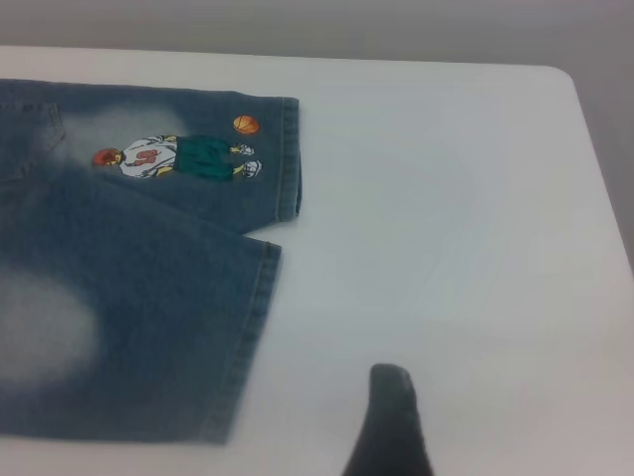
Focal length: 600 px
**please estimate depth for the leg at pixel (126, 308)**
500 mm

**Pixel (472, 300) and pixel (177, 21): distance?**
558 mm

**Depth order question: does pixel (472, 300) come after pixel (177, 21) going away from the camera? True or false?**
false

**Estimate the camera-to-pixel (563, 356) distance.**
496 mm

